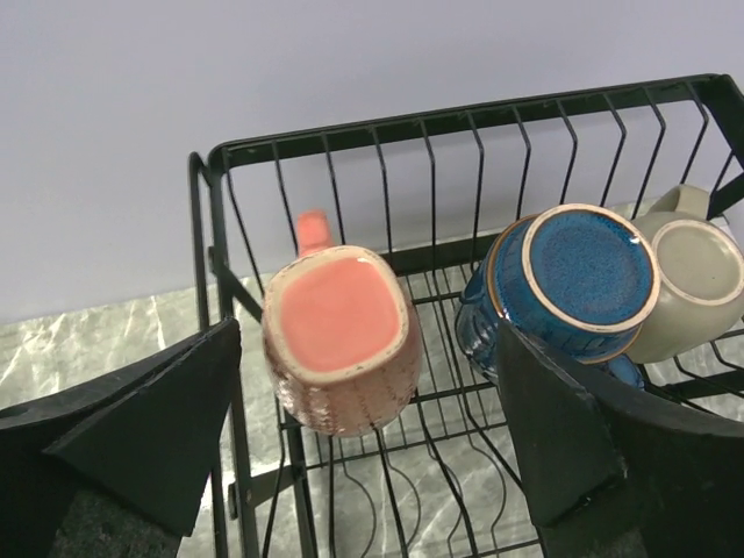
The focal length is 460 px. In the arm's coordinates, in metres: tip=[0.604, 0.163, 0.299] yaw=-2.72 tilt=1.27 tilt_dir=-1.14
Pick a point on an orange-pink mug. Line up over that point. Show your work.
Orange-pink mug: pixel (340, 335)
Spot straight below the gripper: (364, 333)
Error right in the image: about -0.007 m
Error up in the image: about -0.003 m
Image right, in the arm's axes = (cos(yaw), sin(yaw)) = (cos(-2.72), sin(-2.72)) = (-0.912, -0.409)
Image up, in the arm's axes = (-sin(yaw), cos(yaw)) = (0.409, -0.912)
Move = error right * image right + error up * image up = -0.007 * (-0.912, -0.409) + (-0.003) * (0.409, -0.912) = (0.005, 0.006) m
Goal = tip + move = (0.604, 0.163) + (0.005, 0.006) = (0.609, 0.169) m
Distance to move = sqrt(0.005^2 + 0.006^2) = 0.008 m
Lined up before the move (within 0.02 m)? 0.008 < 0.02, so yes
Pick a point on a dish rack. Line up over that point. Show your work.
Dish rack: pixel (466, 115)
Spot straight below the gripper: (364, 333)
Error right in the image: about 0.045 m
Error up in the image: about 0.112 m
Image right, in the arm's axes = (cos(yaw), sin(yaw)) = (cos(-2.72), sin(-2.72)) = (-0.912, -0.409)
Image up, in the arm's axes = (-sin(yaw), cos(yaw)) = (0.409, -0.912)
Move = error right * image right + error up * image up = 0.045 * (-0.912, -0.409) + 0.112 * (0.409, -0.912) = (0.005, -0.121) m
Goal = tip + move = (0.604, 0.163) + (0.005, -0.121) = (0.609, 0.042) m
Distance to move = sqrt(0.005^2 + (-0.121)^2) = 0.121 m
Lined up before the move (within 0.02 m)? 0.121 >= 0.02, so no
